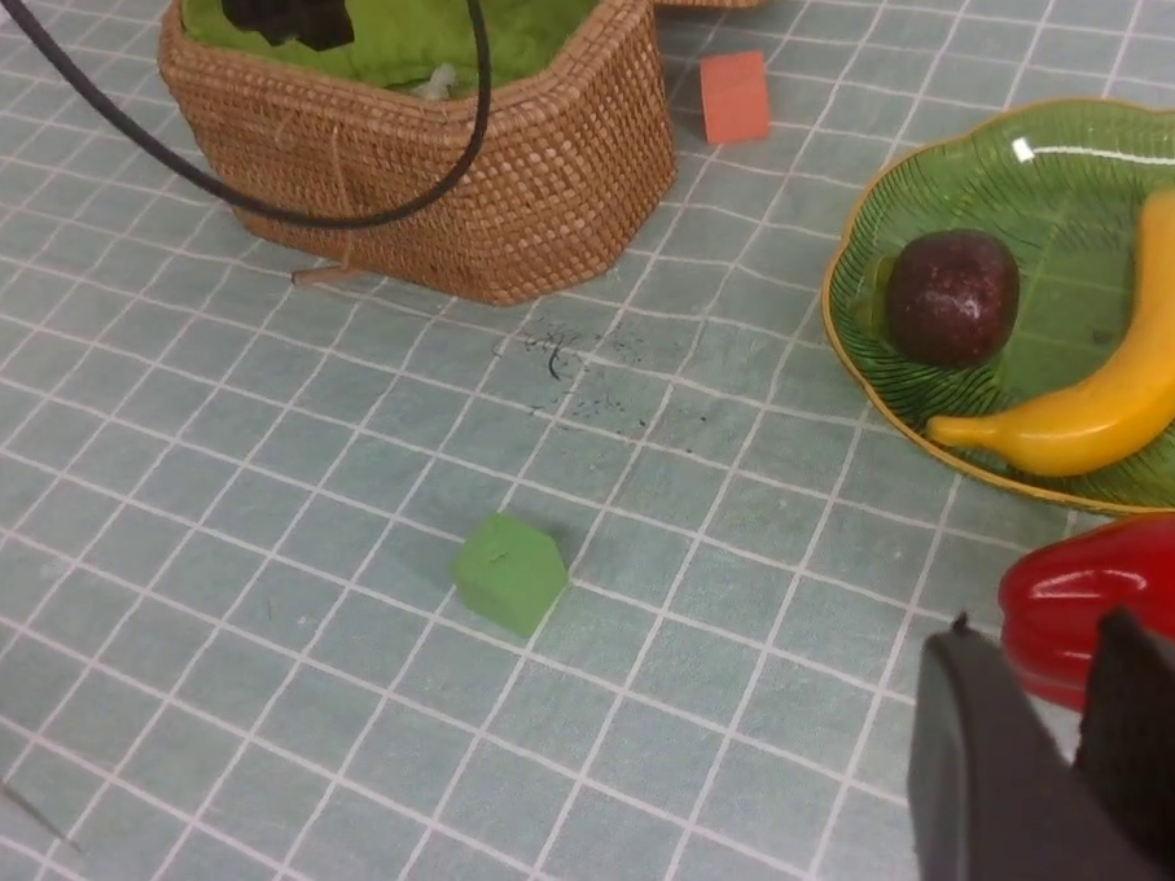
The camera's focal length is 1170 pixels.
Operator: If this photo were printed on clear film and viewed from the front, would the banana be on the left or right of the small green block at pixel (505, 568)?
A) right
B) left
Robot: A) right
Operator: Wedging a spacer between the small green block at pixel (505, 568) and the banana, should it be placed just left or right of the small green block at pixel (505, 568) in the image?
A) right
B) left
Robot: A) right
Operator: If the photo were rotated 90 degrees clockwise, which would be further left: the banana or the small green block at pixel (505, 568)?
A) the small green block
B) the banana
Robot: A) the small green block
